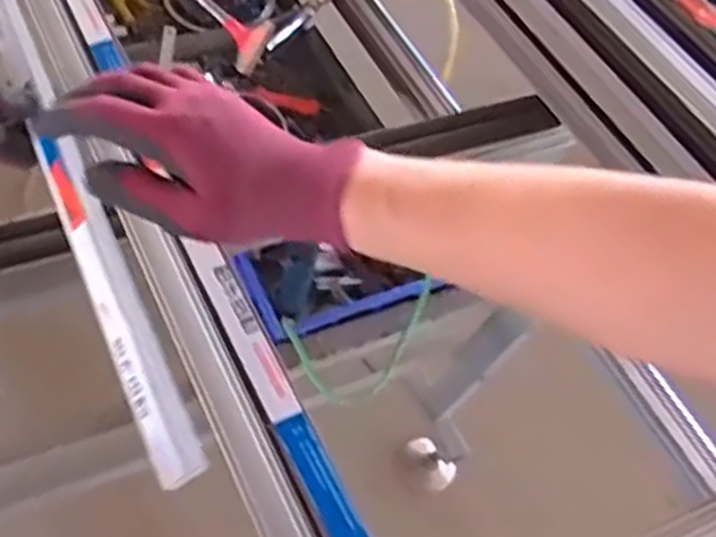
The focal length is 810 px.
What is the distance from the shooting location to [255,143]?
1.547 feet

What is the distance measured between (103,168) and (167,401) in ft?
0.546

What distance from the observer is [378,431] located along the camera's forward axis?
1.649m

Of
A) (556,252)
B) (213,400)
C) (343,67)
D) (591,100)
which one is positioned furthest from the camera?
(343,67)

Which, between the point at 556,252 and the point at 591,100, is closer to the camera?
the point at 556,252

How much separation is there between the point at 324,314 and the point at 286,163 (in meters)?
0.681

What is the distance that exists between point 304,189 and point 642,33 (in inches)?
26.04

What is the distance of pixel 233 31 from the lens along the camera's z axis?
136.0cm

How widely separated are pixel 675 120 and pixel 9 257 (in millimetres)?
743

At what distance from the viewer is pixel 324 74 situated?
4.794 feet

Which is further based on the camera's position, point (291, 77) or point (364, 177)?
point (291, 77)

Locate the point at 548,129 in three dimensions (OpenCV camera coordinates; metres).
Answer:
(0.230, -0.180, 1.099)

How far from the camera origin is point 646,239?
0.427 meters

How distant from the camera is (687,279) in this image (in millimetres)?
424

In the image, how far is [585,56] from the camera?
1.055m

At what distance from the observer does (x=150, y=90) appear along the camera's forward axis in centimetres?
47.0

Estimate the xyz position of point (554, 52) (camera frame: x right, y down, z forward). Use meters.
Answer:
(0.238, -0.277, 1.091)

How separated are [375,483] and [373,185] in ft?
4.290

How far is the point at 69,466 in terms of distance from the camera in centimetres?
98.1

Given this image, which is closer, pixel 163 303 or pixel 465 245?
pixel 465 245

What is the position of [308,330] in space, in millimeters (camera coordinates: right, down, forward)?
(-73, 82, 1128)

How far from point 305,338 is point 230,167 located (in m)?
0.678

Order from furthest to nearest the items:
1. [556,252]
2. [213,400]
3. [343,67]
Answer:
[343,67]
[213,400]
[556,252]
